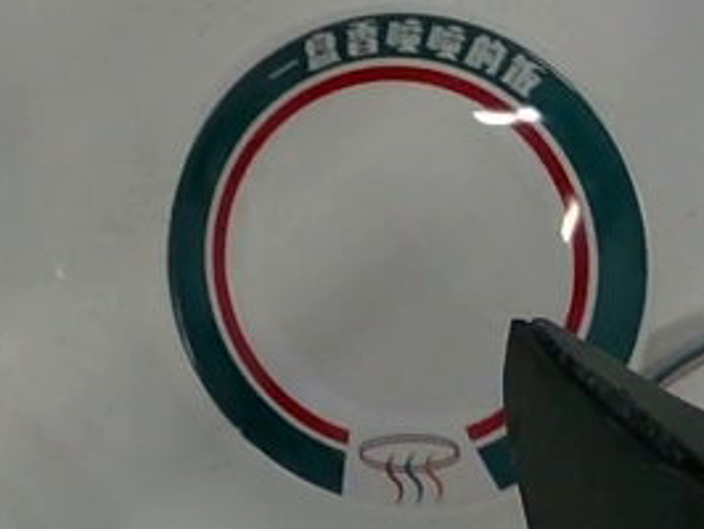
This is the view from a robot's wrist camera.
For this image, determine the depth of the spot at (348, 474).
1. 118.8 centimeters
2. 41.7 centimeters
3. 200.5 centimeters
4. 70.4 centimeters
2.
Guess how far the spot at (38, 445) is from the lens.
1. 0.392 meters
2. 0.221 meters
1.
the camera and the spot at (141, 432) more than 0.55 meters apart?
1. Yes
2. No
2.
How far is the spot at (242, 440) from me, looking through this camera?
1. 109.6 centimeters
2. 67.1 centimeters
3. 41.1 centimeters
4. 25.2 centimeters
3.
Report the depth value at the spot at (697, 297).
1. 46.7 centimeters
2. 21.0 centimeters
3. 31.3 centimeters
1.
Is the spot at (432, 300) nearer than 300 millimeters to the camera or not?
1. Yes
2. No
2.
